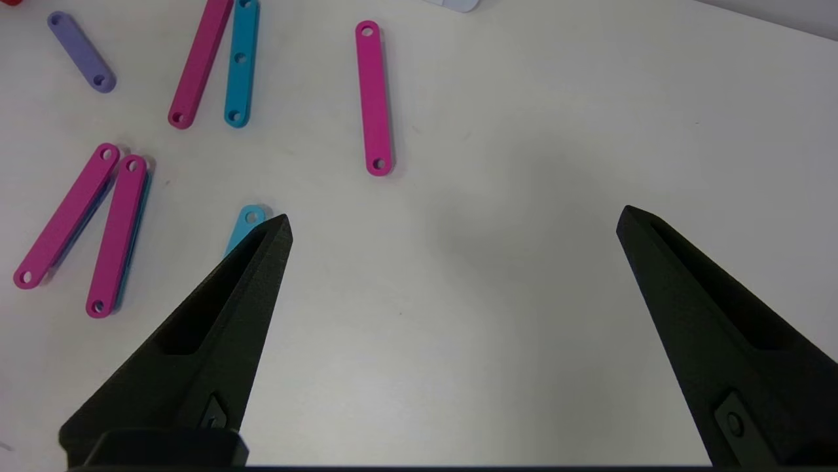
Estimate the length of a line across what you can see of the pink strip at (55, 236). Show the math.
Physical span: about 13.0 cm
Endpoints: (21, 289), (115, 146)
Span in pixels = sqrt((115 - 21)^2 + (289 - 146)^2) = 171 px
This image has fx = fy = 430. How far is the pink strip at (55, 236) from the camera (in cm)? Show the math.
Depth = focal length * physical span / span in pixels = 430 * 13.0 / 171 = 32.7 cm
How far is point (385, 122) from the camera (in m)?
0.333
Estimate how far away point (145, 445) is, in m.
0.060
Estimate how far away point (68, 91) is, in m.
0.364
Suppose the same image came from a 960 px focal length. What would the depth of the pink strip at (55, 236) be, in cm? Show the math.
Depth = focal length * physical span / span in pixels = 960 * 13.0 / 171 = 73.0 cm
